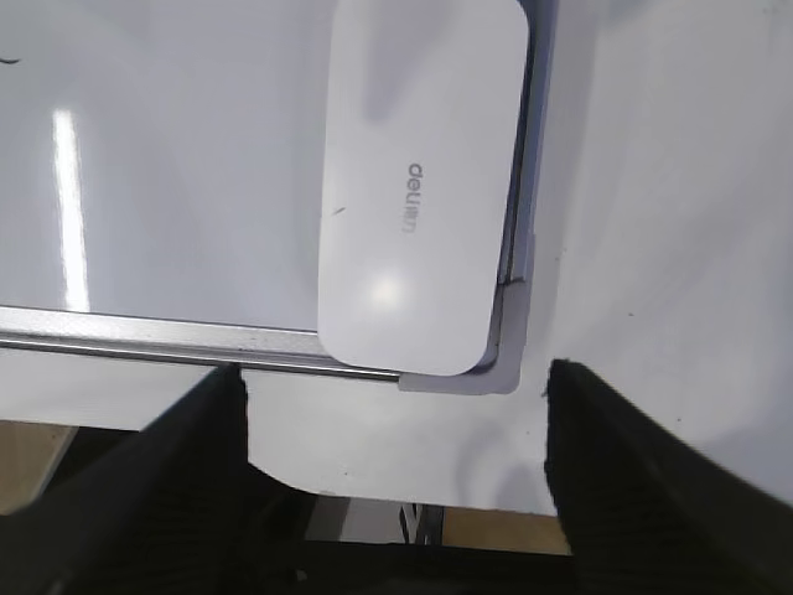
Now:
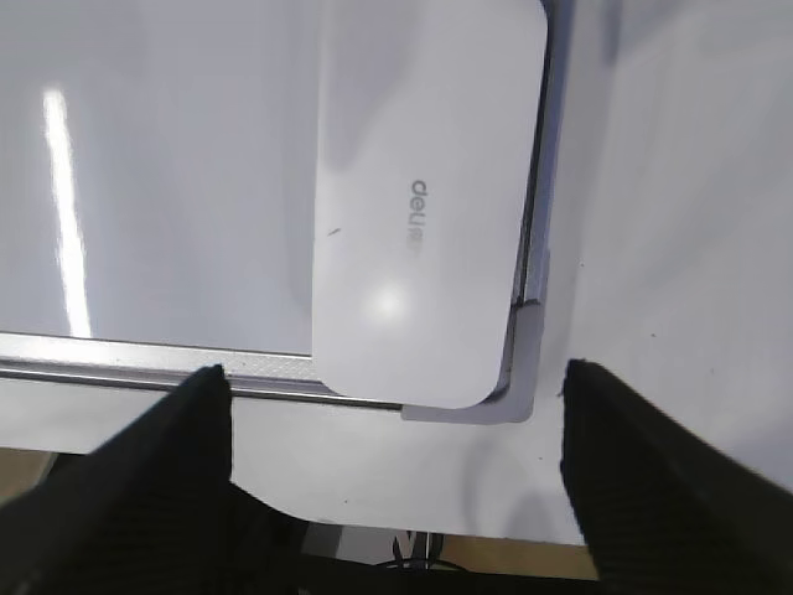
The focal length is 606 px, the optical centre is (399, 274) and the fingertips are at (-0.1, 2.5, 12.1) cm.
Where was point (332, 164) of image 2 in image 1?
[338, 148]
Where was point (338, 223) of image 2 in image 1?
[343, 203]
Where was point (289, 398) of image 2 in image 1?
[295, 370]
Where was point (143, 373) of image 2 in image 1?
[161, 347]
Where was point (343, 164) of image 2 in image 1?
[348, 148]
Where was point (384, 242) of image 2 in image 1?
[384, 220]
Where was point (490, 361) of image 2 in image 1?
[478, 329]
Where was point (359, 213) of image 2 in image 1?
[362, 194]
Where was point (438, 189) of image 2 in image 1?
[432, 171]
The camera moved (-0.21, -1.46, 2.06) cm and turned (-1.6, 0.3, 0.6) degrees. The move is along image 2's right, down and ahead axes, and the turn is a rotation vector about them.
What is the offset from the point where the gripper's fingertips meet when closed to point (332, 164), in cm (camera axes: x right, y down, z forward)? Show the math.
In image 1: (338, 148)
Lens distortion: small
With the camera's turn undone = (338, 148) rotated by (1.6, -0.3, -0.6) degrees = (333, 131)
Disparity in y = 131 - 164 = -33 px
Pixels from centre = 131 - 274 = -143 px
Depth = (focal length × move down - pixels from centre × move ahead) / disparity = (606 × (-1.46) - (-143) × 2.06) / (-33) = (-884.76 - (-294.58)) / (-33) = -590.18 / (-33) = 17.9 cm
Right of the camera = (x - centre x) × depth / focal length = (332 - 399) × 17.9 / 606 = -2.0 cm
Down from the camera = (y - centre y) × depth / focal length = (164 - 274) × 17.9 / 606 = -3.2 cm
Offset = (right, down, depth) - fingertips = (-2.0, -3.2, 17.9) - (-0.1, 2.5, 12.1) = (-1.9, -5.7, 5.8) cm
Is that point where the fingertips would close? no
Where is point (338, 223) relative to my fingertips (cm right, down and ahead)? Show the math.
In image 1: (343, 203)
Lens distortion: small
With the camera's turn undone = (343, 203) rotated by (1.6, -0.3, -0.6) degrees = (339, 186)
Disparity in y = 186 - 223 = -37 px
Pixels from centre = 186 - 274 = -88 px
Depth = (focal length × move down - pixels from centre × move ahead) / disparity = (606 × (-1.46) - (-88) × 2.06) / (-37) = (-884.76 - (-181.28)) / (-37) = -703.48 / (-37) = 19.0 cm
Right of the camera = (x - centre x) × depth / focal length = (338 - 399) × 19.0 / 606 = -1.9 cm
Down from the camera = (y - centre y) × depth / focal length = (223 - 274) × 19.0 / 606 = -1.6 cm
Offset = (right, down, depth) - fingertips = (-1.9, -1.6, 19.0) - (-0.1, 2.5, 12.1) = (-1.8, -4.1, 6.9) cm
Is that point where the fingertips would close? no
